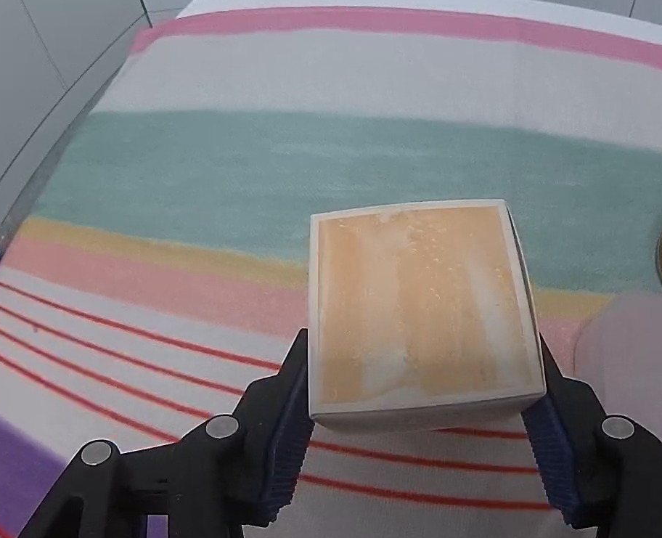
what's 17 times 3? 51
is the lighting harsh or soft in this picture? soft and a bit dim
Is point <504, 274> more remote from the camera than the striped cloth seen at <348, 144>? no
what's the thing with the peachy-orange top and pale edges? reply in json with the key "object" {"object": "small box"}
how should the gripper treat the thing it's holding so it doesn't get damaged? keep a gentle, even grip on opposite sides so it doesn't get crushed.
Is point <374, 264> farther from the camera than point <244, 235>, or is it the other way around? point <244, 235>
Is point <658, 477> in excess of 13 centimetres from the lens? no
